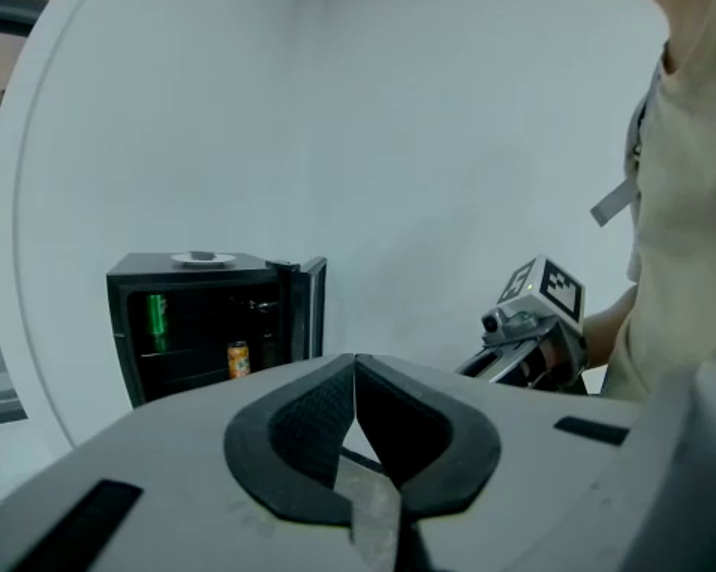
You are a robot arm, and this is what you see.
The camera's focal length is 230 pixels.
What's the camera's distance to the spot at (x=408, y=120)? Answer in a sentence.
In camera coordinates, the spot at (x=408, y=120) has a depth of 64.3 cm.

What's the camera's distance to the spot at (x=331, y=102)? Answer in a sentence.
In camera coordinates, the spot at (x=331, y=102) has a depth of 75.2 cm.

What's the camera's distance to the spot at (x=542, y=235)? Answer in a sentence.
In camera coordinates, the spot at (x=542, y=235) has a depth of 53.9 cm.

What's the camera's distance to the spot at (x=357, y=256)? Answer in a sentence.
In camera coordinates, the spot at (x=357, y=256) has a depth of 82.1 cm.

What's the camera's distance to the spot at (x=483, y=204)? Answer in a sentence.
In camera coordinates, the spot at (x=483, y=204) has a depth of 60.0 cm.

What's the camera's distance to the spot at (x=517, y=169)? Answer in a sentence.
In camera coordinates, the spot at (x=517, y=169) has a depth of 53.3 cm.

